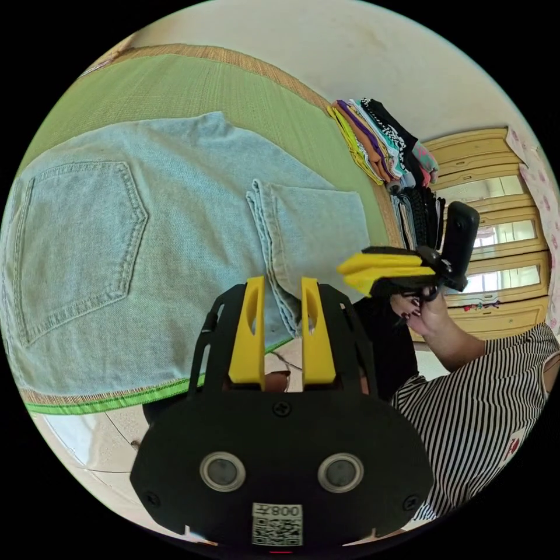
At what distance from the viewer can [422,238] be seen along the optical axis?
85.8 cm

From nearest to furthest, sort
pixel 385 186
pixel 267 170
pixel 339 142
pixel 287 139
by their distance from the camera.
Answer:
1. pixel 267 170
2. pixel 287 139
3. pixel 339 142
4. pixel 385 186

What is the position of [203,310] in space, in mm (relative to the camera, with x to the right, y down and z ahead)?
(-94, 30, 181)

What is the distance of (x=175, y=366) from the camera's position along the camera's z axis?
14.0 cm

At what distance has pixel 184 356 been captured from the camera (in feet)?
0.494

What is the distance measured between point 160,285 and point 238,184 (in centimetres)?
19.8

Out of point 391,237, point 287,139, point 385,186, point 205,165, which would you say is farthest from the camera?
point 385,186

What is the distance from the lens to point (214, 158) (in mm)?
210

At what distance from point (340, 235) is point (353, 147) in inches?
25.04

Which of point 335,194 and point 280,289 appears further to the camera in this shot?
point 335,194

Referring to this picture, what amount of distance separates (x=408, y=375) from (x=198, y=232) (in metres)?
0.604

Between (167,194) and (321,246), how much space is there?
279mm

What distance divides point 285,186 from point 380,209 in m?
0.699

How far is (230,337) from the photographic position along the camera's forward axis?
3.04 inches

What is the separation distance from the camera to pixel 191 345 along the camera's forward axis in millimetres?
160

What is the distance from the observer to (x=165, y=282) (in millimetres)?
157

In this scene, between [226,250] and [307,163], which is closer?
[226,250]

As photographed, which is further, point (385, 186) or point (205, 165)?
point (385, 186)

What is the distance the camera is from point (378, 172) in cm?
68.0

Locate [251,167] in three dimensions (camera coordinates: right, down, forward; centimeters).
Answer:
(-5.8, -21.5, 25.1)

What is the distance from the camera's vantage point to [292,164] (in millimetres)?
303

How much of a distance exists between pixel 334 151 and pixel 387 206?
1.894 ft

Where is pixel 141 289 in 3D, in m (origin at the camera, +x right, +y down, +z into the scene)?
(-0.154, 0.004, 0.138)
